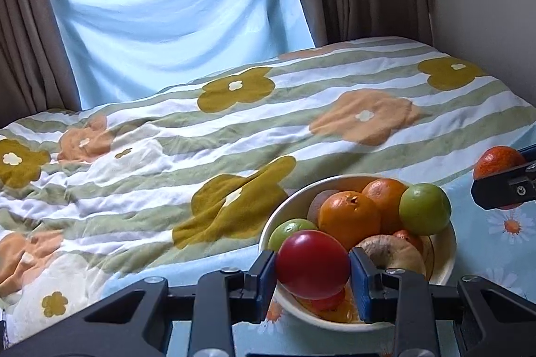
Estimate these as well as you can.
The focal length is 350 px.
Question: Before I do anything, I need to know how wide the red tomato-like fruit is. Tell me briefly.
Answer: My estimate is 3.1 cm.

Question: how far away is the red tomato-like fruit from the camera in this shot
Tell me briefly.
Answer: Its depth is about 13.5 cm.

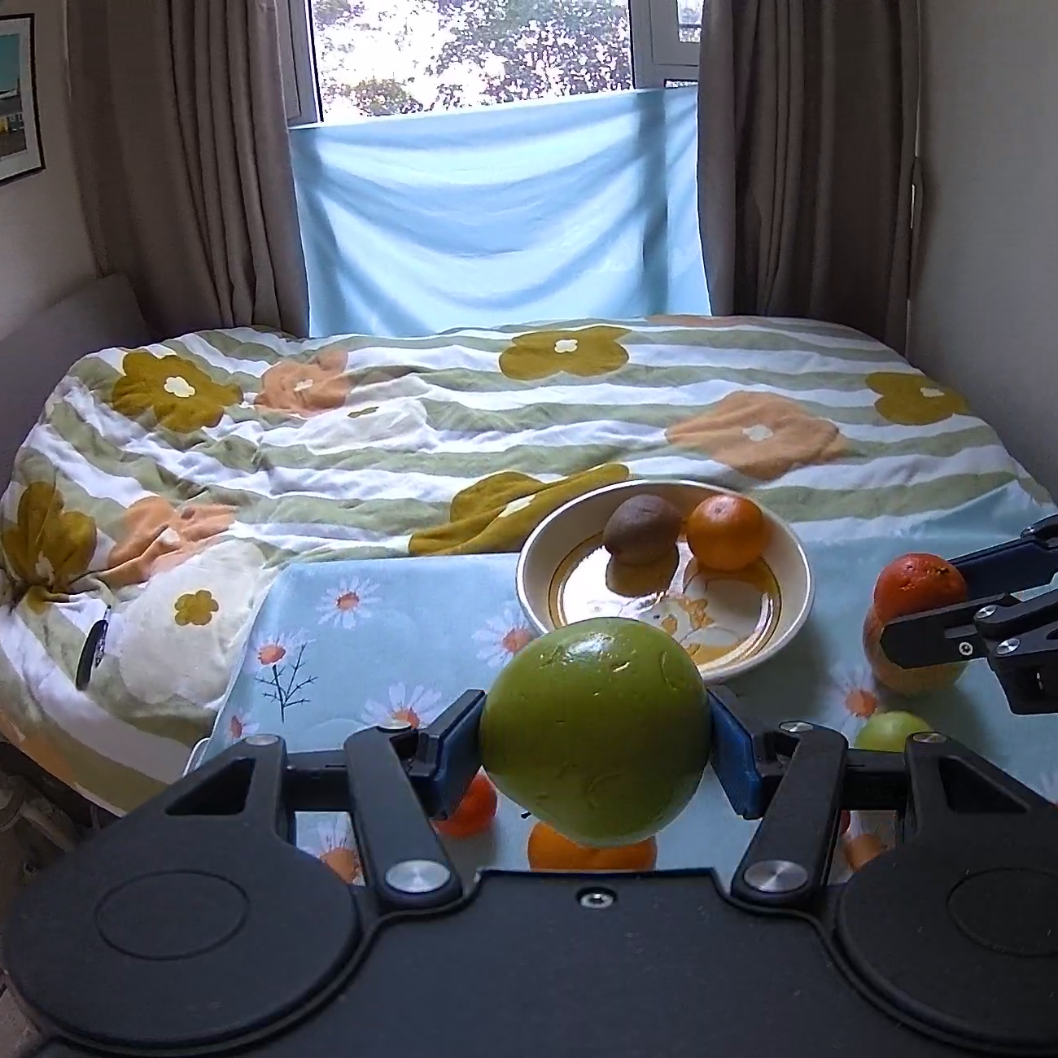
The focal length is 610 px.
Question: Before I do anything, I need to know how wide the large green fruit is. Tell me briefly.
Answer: My estimate is 4.8 cm.

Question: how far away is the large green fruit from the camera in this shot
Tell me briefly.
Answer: Its depth is about 11.4 cm.

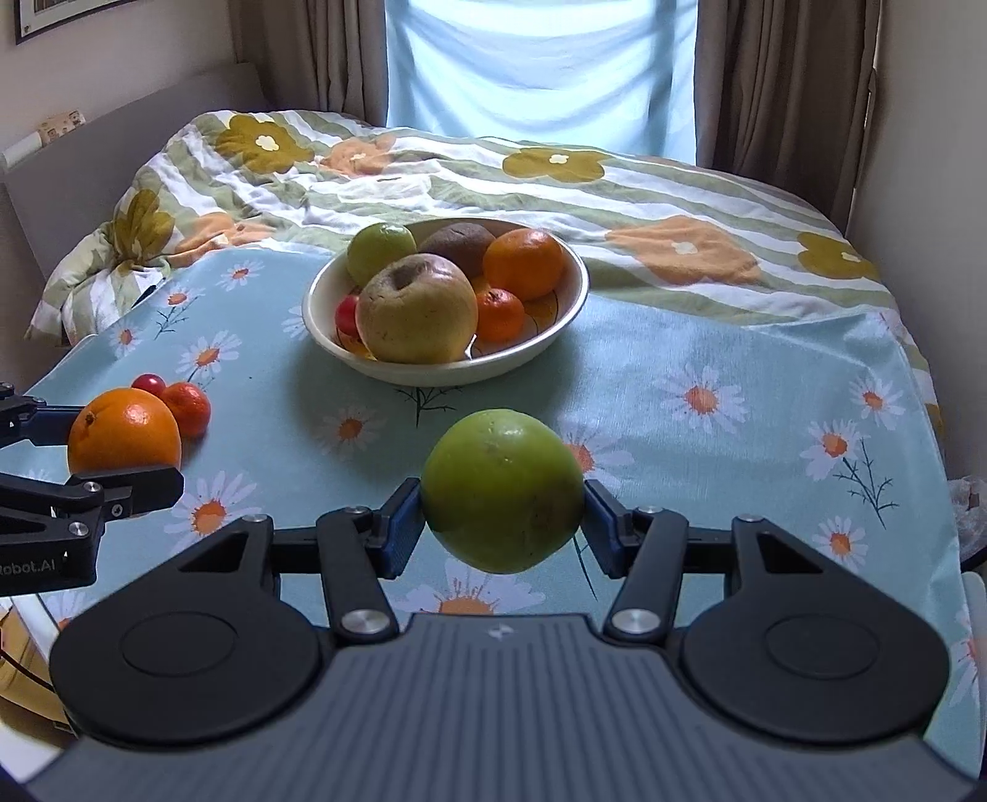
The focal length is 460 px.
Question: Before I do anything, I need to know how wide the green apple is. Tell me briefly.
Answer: My estimate is 4.4 cm.

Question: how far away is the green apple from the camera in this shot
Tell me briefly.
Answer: Its depth is about 11.1 cm.

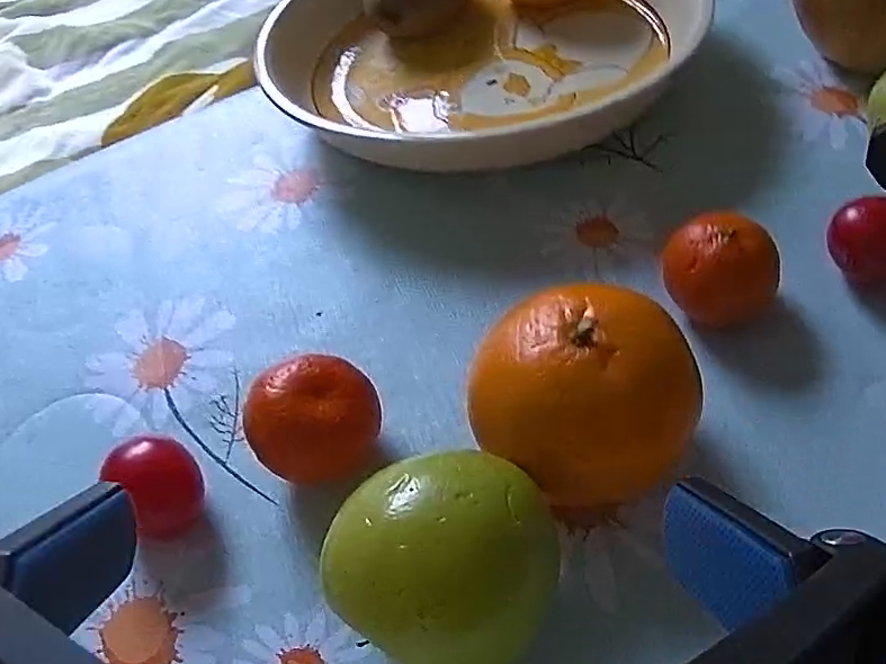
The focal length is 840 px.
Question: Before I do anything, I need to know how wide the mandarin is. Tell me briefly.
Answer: My estimate is 3.9 cm.

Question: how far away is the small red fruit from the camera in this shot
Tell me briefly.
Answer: Its depth is about 22.7 cm.

